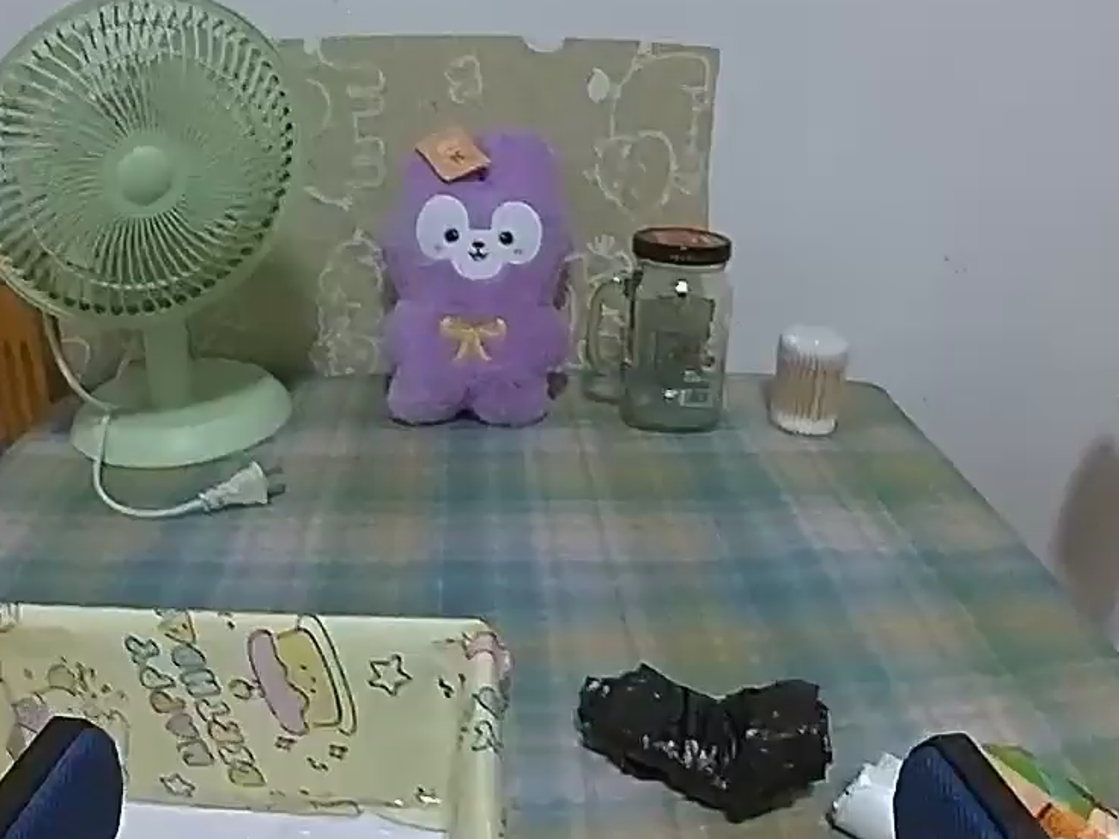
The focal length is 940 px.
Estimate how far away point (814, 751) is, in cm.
33.3
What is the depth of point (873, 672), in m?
0.423
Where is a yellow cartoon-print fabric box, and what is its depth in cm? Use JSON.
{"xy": [226, 710], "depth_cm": 30.7}
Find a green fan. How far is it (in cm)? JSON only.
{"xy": [125, 176], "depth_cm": 49.4}
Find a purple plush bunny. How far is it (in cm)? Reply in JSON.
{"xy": [471, 251], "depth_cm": 65.8}
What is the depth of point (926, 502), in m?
0.583
